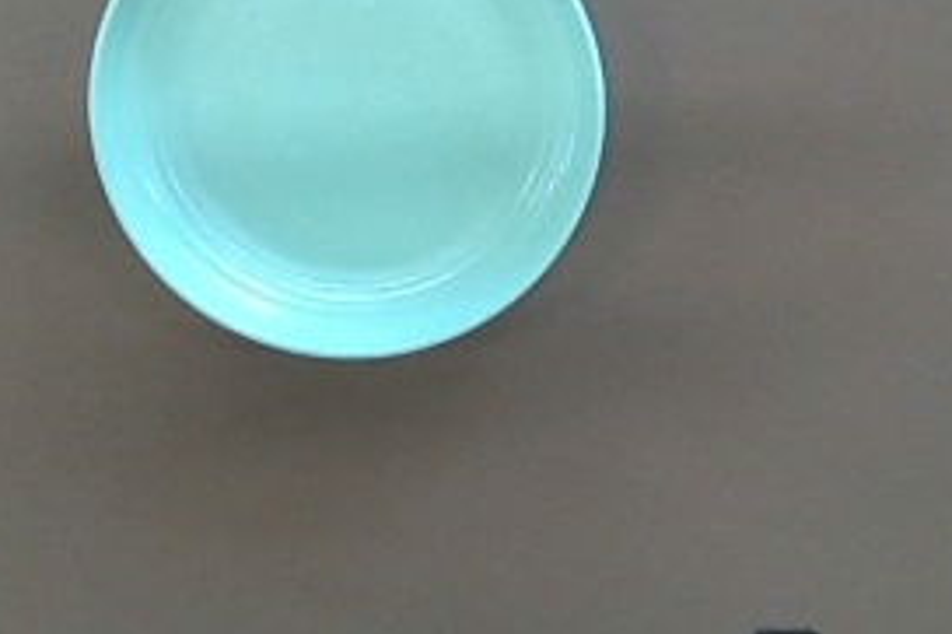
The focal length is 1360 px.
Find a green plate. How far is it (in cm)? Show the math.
Position in the image: (348, 64)
Endpoints: (89, 105), (603, 105)
Apparent size = 603 − 89 = 514 px
Real size ≈ 19.7 cm
Depth = focal length × real size / apparent size = 1360 × 19.7 / 514 = 52.1 cm
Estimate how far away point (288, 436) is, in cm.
57.3
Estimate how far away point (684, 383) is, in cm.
56.9
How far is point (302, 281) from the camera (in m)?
0.550
